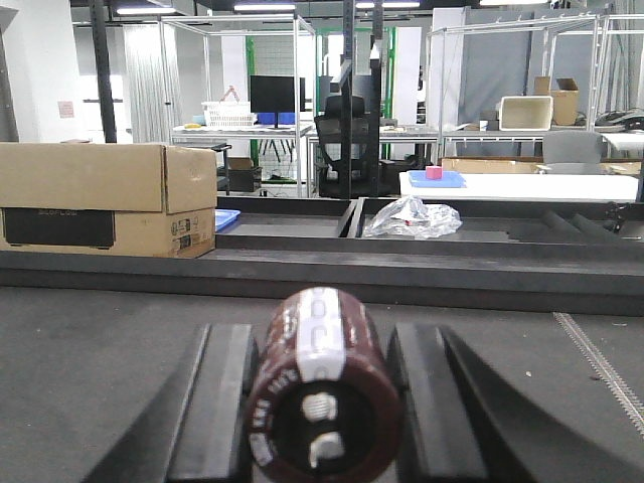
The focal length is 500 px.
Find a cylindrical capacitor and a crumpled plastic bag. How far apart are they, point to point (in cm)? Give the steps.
Cylindrical capacitor: pixel (324, 404), depth: about 8.8 cm
Crumpled plastic bag: pixel (413, 217), depth: about 152.0 cm
Offset across the image: about 28.4 cm
Depth offset = 152.0 - 8.8 = 143.2 cm
Distance = sqrt(offset across the image^2 + depth offset^2) = sqrt(28.4^2 + 143.2^2) = 146.0 cm
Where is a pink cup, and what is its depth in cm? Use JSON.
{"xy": [433, 174], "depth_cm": 209.5}
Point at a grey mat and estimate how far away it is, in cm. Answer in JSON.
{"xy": [102, 363], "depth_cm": 73.5}
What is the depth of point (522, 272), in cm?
85.7
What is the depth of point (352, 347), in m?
0.09
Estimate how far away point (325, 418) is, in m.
0.09
